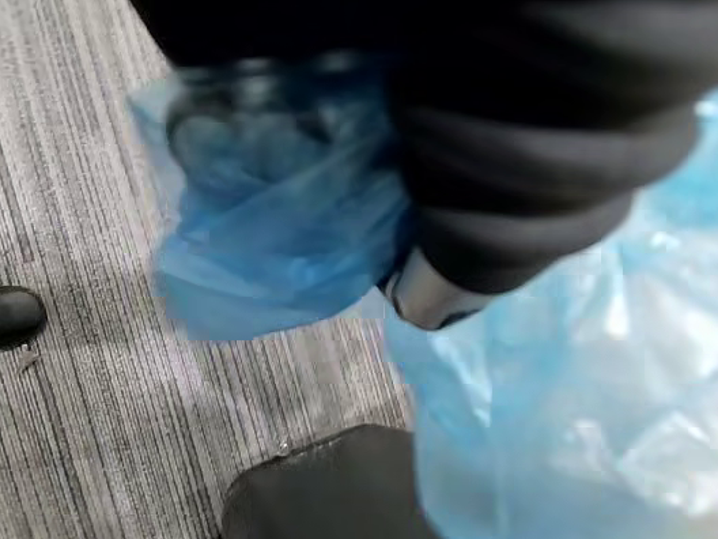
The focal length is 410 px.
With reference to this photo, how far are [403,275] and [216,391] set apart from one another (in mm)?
502

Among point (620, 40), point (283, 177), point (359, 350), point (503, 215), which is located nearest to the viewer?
point (620, 40)

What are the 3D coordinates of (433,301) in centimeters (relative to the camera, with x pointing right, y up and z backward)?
(1.6, -0.7, -9.0)

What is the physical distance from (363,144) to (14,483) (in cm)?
59.1

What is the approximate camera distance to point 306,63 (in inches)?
2.80

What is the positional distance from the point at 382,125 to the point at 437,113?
0.021 metres

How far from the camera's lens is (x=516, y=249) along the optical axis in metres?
0.065

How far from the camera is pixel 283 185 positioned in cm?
8.4

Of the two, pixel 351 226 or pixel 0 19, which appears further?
pixel 0 19

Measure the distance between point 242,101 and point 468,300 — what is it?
5.9 centimetres

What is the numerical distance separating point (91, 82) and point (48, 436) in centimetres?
42.8

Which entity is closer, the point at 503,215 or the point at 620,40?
the point at 620,40

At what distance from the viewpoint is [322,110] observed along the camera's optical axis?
76mm

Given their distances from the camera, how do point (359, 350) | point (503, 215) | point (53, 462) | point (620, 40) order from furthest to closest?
point (359, 350), point (53, 462), point (503, 215), point (620, 40)

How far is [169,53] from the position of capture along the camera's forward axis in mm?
74

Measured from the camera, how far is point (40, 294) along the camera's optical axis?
18.30 inches

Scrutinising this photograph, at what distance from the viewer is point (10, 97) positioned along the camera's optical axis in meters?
0.473

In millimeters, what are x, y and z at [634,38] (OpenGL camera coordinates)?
(26, 22, -40)

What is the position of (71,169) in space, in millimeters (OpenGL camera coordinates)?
(-347, 120, -492)

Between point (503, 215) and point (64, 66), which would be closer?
point (503, 215)

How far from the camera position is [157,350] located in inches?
19.98

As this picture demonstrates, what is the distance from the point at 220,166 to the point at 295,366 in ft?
1.695

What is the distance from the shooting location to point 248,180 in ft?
0.276
